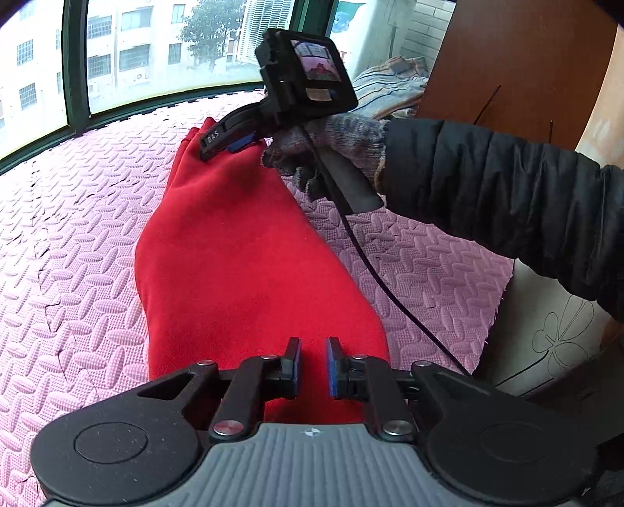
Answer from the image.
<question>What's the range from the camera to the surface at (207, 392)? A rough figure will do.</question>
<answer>8 cm</answer>
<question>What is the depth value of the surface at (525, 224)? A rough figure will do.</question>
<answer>18 cm</answer>
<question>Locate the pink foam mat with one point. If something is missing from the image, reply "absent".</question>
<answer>(78, 234)</answer>
